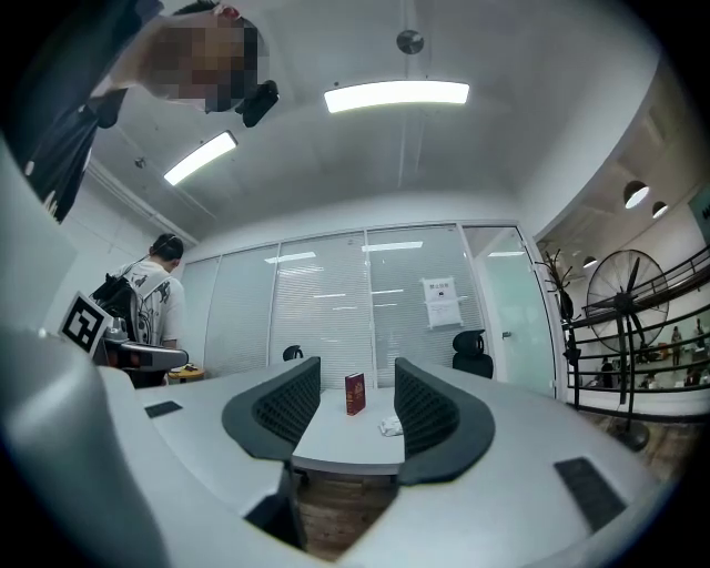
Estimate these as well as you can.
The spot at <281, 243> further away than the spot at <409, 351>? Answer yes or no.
Yes.

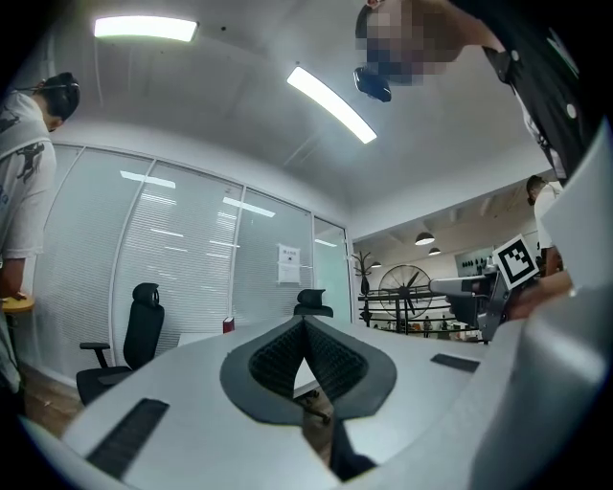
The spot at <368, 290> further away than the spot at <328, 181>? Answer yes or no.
No.

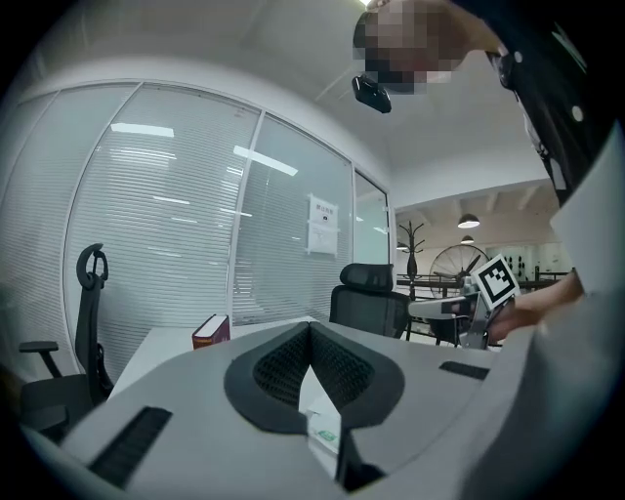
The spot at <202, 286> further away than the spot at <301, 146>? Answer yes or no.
No.

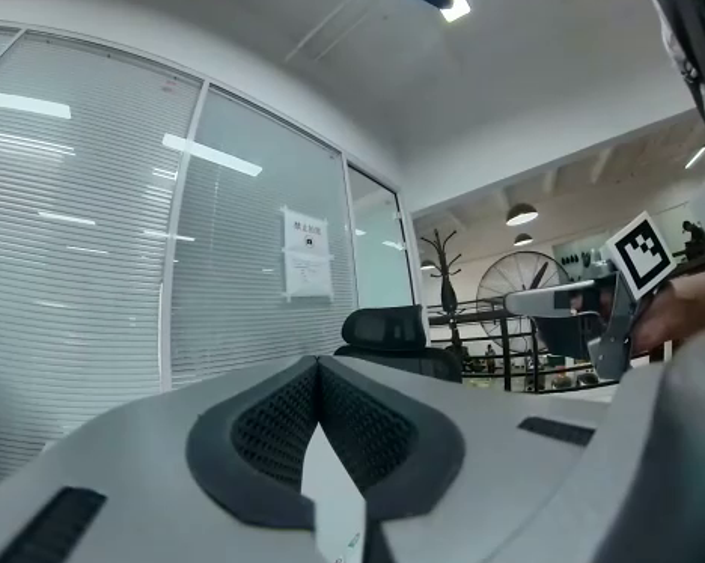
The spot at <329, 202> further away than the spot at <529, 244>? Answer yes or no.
No.

